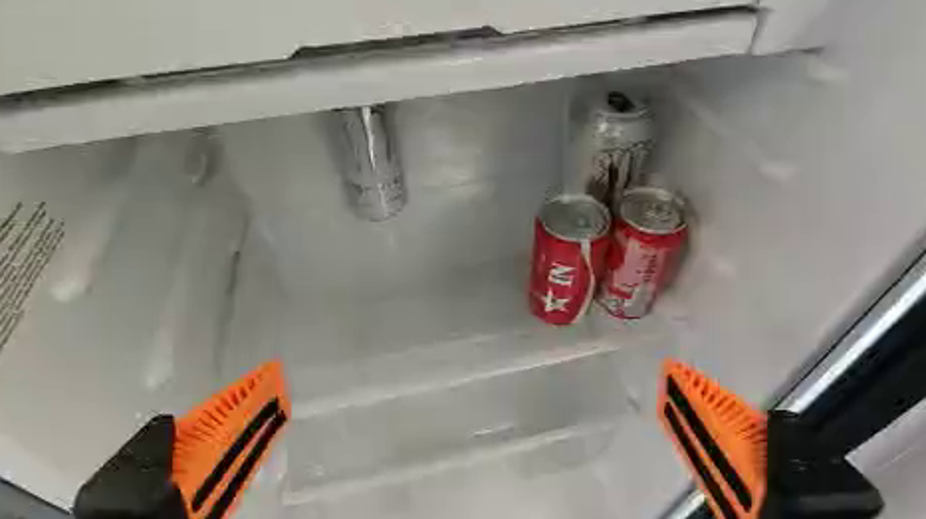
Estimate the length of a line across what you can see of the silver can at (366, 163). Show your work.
True span ≈ 5.4 cm
Opposite edges: (342, 167), (398, 158)
Span in pixels = √((398 − 342)² + (167 − 158)²) = 57 px
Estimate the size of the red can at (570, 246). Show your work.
True span ≈ 10.7 cm
Opposite edges: (562, 323), (576, 195)
Span in pixels = √((576 − 562)² + (323 − 195)²) = 129 px
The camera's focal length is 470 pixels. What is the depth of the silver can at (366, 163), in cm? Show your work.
Distance from the camera = focal length × true span ÷ span in pixels = 470 × 5.4 ÷ 57 = 44.5 cm
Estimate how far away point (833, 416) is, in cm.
29.2
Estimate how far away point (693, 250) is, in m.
0.378
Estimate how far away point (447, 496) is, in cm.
66.5
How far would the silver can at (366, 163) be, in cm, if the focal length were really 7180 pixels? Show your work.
Distance from the camera = focal length × true span ÷ span in pixels = 7180 × 5.4 ÷ 57 = 680.2 cm
